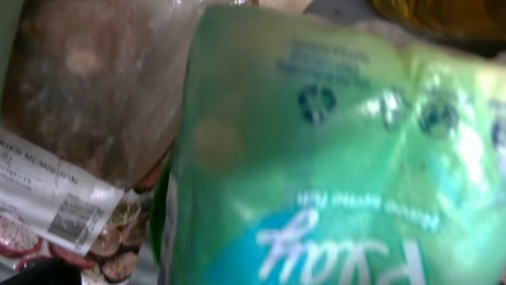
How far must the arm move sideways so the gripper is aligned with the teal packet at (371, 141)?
right: 1.7 centimeters
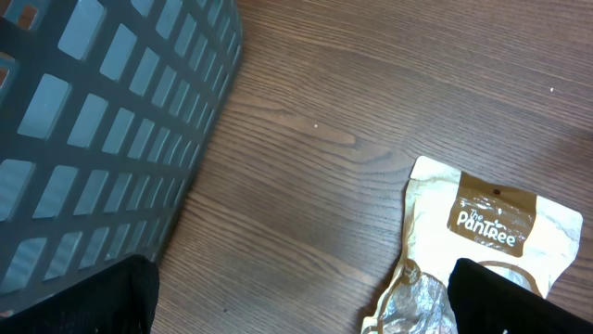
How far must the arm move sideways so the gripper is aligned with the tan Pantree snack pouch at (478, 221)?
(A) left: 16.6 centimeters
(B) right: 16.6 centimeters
B
